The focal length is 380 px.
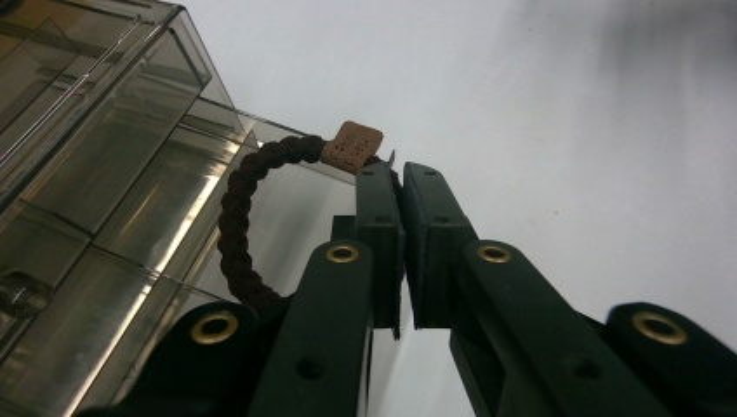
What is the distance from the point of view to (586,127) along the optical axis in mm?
230

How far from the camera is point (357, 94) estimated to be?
0.250 metres

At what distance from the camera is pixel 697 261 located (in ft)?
0.621

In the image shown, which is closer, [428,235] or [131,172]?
[428,235]

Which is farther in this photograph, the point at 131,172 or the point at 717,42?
the point at 717,42

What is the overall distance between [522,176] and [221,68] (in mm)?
215

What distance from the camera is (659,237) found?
0.196m

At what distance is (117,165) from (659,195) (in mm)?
260

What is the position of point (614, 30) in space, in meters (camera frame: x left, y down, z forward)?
(-0.178, -0.129, 0.270)

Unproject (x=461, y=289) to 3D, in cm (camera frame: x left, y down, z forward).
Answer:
(-1.8, 1.6, 7.5)

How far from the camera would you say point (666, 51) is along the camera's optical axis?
0.848 ft

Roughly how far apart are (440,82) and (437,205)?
0.187 meters

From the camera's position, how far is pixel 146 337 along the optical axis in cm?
16.9

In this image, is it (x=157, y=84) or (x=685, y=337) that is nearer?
(x=685, y=337)

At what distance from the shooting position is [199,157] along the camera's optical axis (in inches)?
6.65

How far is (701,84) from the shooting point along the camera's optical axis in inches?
9.57

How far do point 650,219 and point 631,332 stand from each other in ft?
0.594
